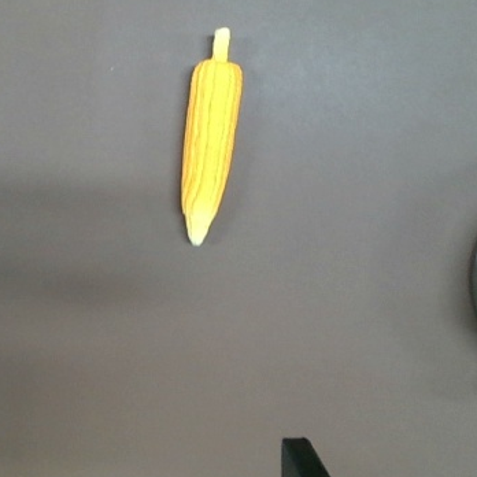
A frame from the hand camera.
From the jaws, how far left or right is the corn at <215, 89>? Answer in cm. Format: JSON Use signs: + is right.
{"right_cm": 6.4}

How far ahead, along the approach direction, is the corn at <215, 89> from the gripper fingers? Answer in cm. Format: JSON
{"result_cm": 35.2}

